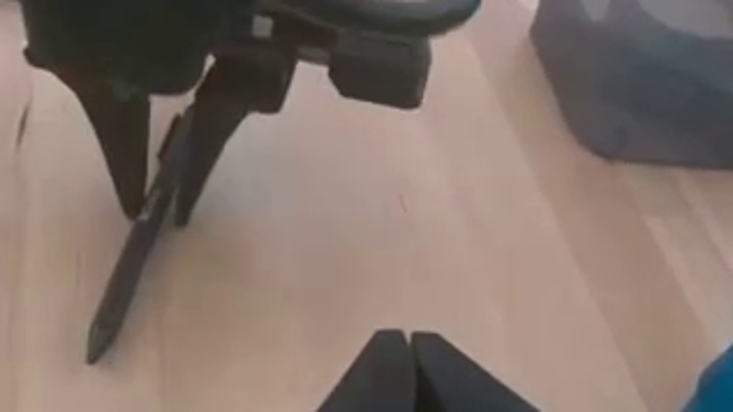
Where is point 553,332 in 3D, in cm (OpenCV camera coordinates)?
(7.8, 5.3, 31.7)

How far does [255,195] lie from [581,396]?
160 millimetres

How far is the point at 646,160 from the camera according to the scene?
0.405 m

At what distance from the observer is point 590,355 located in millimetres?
312

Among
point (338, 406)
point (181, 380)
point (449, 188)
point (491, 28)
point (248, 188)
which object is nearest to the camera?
point (338, 406)

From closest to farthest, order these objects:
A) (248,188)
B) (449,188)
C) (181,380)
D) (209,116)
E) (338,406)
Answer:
(338,406) < (181,380) < (209,116) < (248,188) < (449,188)

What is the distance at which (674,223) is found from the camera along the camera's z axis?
38.1cm

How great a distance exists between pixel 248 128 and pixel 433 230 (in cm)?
9.9

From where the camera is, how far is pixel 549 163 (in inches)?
15.35

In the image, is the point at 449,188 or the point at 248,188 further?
the point at 449,188

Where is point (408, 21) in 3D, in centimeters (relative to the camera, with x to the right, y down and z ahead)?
(1.1, -4.9, 20.4)

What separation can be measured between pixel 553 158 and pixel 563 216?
4.1cm

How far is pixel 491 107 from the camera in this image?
0.411 metres

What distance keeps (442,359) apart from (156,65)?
148 mm

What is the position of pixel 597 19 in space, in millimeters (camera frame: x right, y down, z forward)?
(115, -93, 387)

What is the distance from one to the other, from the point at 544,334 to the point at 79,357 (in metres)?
0.184

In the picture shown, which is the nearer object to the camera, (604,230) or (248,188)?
(248,188)

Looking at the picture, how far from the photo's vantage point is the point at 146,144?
0.302 meters

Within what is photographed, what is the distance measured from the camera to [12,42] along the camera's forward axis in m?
0.360

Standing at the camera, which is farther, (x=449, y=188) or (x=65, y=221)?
(x=449, y=188)

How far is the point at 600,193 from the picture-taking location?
383 millimetres

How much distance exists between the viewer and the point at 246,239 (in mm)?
312
